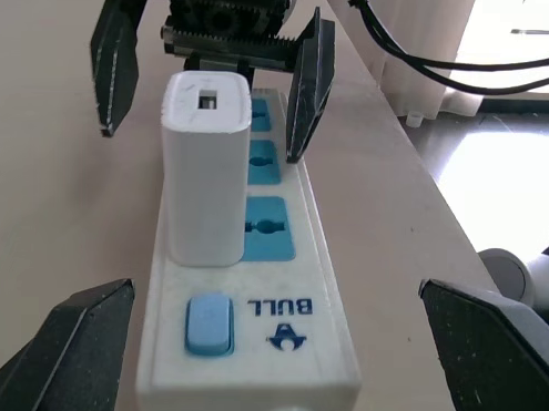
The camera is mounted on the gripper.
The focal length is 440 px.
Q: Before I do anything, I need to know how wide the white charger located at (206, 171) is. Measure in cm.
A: Around 2.1 cm across.
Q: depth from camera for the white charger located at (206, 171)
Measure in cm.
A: It's about 11.1 cm away.
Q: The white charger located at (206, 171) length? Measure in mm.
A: Roughly 57 mm.
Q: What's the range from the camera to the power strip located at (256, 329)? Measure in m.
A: Roughly 0.115 m from the viewpoint.
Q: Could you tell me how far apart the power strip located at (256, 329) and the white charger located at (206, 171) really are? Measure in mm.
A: I get 43 mm.
